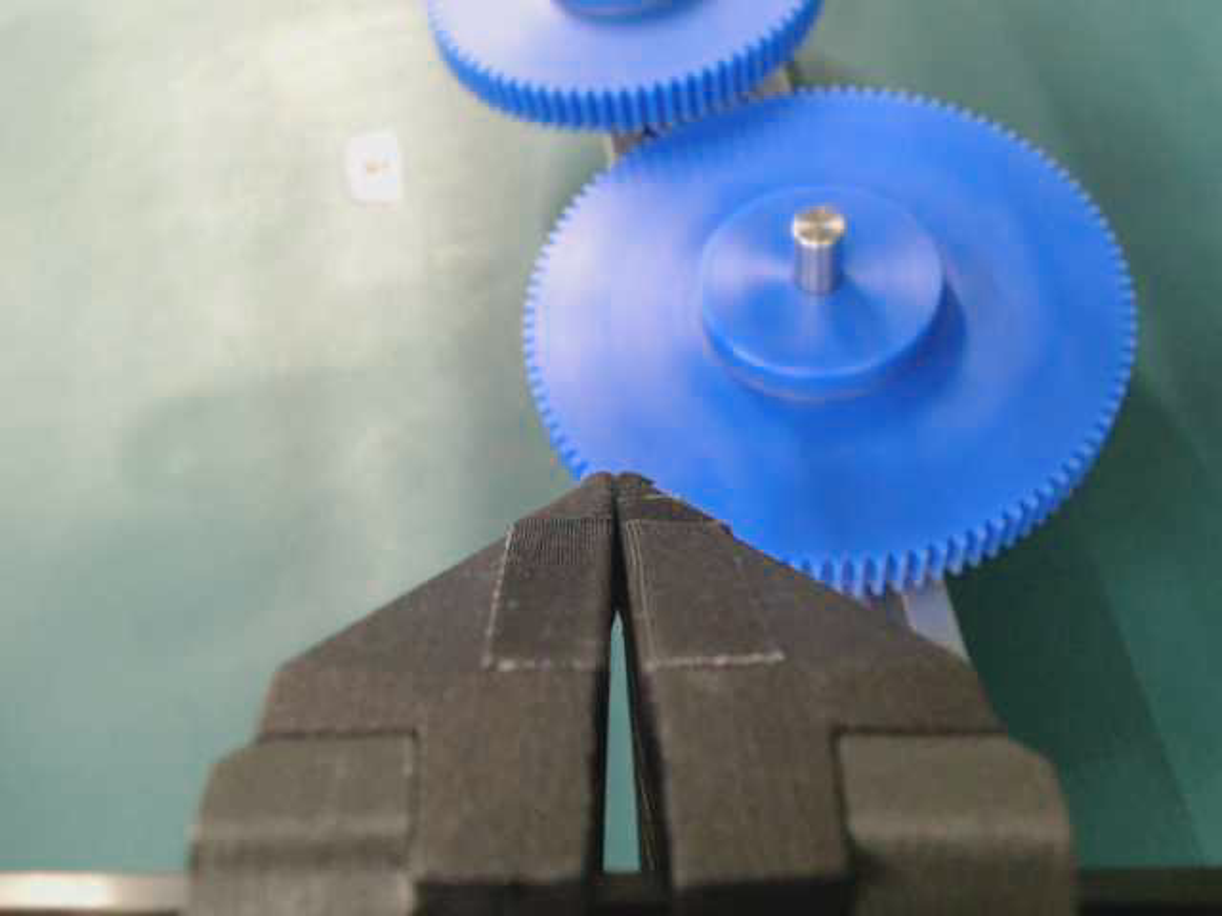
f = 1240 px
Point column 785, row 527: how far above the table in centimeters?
5.0 centimeters
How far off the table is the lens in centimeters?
30.2 centimeters
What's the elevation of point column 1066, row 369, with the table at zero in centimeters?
5.0 centimeters
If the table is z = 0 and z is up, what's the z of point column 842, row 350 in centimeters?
6.1 centimeters
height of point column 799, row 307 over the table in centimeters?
6.1 centimeters
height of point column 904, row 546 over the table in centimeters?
4.9 centimeters
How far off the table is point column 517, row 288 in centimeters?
0.0 centimeters
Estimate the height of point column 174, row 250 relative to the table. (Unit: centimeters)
0.0 centimeters
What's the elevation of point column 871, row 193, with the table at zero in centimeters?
6.1 centimeters
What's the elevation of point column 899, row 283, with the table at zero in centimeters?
6.1 centimeters
